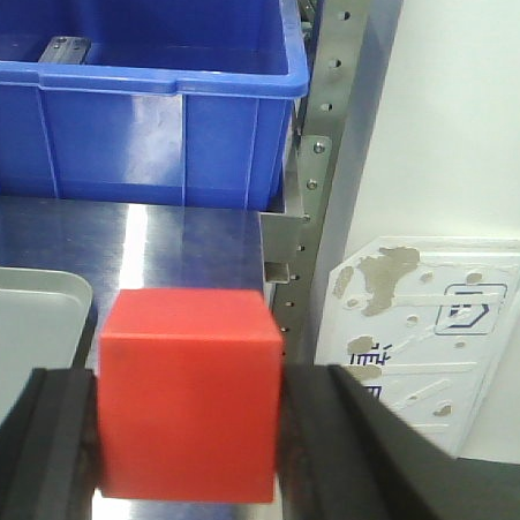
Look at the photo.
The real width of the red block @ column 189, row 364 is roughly 1.3 in.
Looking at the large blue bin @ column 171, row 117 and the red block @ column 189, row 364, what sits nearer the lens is the red block.
